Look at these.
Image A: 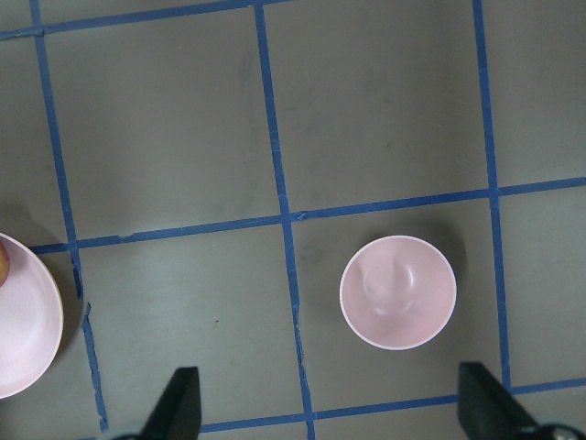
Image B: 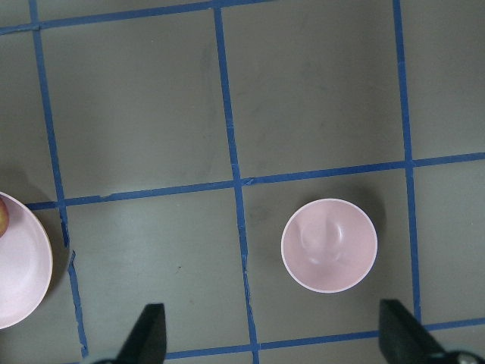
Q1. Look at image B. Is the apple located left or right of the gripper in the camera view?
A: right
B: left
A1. B: left

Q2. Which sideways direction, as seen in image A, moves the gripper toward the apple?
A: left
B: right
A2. A: left

